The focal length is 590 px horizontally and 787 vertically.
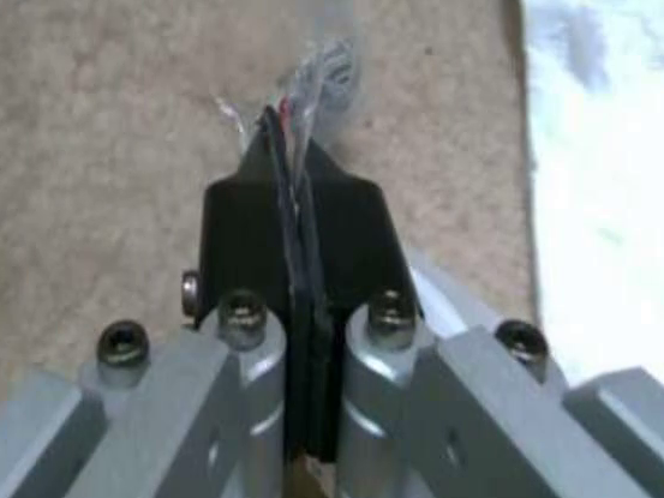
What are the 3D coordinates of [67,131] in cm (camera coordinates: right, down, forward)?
(-6.2, -2.1, 12.9)

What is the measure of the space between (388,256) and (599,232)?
0.228 feet

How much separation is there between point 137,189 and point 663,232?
12.6 cm

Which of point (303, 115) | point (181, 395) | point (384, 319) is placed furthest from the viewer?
point (303, 115)

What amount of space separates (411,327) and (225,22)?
0.087 m

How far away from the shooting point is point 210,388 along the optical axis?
0.076 metres

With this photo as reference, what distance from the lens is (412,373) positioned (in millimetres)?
90

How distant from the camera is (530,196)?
0.514ft

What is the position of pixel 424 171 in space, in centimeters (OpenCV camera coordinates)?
(2.3, -1.5, 15.2)

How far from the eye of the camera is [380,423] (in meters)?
0.095

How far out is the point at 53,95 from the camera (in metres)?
0.130

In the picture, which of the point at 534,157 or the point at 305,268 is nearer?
the point at 305,268

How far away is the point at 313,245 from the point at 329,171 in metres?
0.021

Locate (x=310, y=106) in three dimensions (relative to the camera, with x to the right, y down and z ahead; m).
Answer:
(-0.006, -0.026, 0.140)

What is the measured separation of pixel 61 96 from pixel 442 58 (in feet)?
0.334

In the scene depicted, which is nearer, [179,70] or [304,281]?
[304,281]

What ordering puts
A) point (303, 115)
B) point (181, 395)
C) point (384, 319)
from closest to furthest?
point (181, 395)
point (384, 319)
point (303, 115)

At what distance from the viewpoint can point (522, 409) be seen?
0.248ft

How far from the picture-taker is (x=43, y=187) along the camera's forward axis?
0.123 metres

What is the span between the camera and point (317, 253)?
106 millimetres

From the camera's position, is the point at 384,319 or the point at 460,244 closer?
the point at 384,319

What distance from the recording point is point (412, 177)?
15.0cm

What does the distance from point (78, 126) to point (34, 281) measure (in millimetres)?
30
